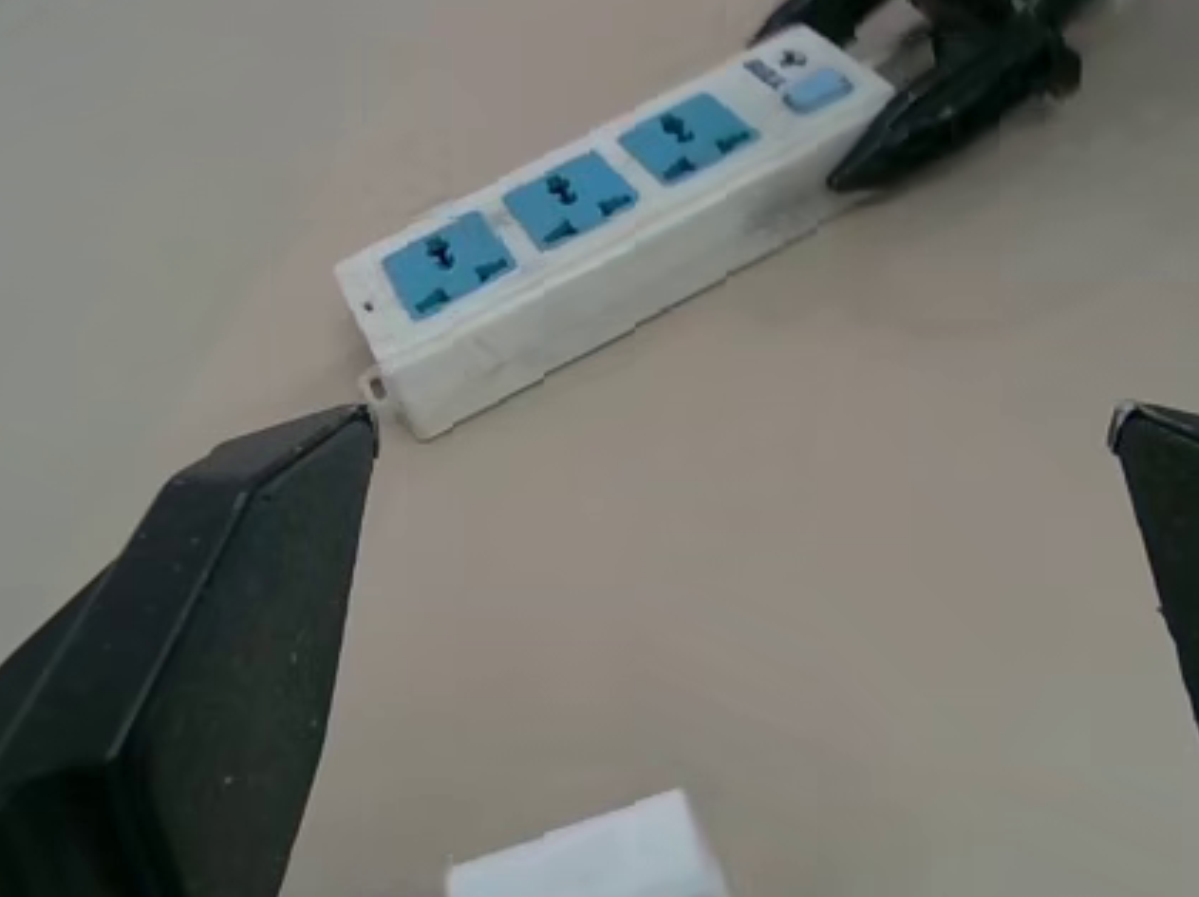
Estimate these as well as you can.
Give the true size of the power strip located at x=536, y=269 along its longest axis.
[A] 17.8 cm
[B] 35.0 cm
A
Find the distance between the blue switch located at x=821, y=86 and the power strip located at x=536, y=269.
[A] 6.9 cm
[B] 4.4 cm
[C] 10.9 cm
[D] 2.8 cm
C
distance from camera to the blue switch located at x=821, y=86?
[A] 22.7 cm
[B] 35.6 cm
B
